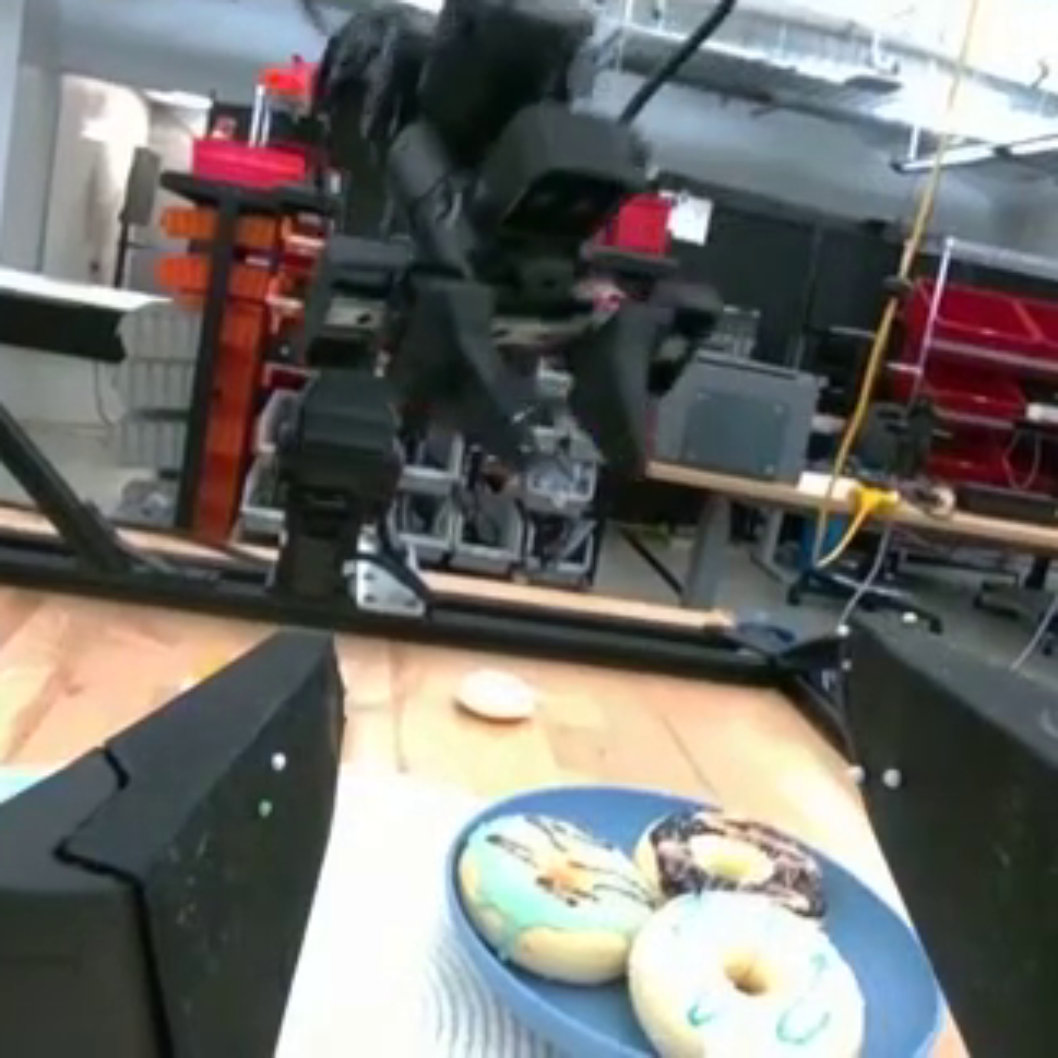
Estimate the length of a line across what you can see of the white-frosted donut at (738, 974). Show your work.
Physical size ~ 8.2 cm
Opposite edges: (630, 974), (853, 974)
Size in the image = 853 - 630 = 223 px
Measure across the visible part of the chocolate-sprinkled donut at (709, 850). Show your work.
Physical size ~ 7.7 cm
Opposite edges: (640, 846), (819, 873)
Size in the image = sqrt((819 - 640)**2 + (873 - 846)**2) = 181 px
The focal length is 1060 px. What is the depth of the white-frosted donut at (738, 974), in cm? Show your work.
Depth = focal length * physical size / size in the image = 1060 * 8.2 / 223 = 39.0 cm
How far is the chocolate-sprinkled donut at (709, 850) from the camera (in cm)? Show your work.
Depth = focal length * physical size / size in the image = 1060 * 7.7 / 181 = 45.1 cm
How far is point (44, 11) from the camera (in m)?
4.78
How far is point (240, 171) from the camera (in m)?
2.55
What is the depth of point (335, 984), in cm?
38.9
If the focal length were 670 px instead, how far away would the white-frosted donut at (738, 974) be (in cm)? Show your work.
Depth = focal length * physical size / size in the image = 670 * 8.2 / 223 = 24.6 cm
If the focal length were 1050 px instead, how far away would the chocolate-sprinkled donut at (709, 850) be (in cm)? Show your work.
Depth = focal length * physical size / size in the image = 1050 * 7.7 / 181 = 44.7 cm
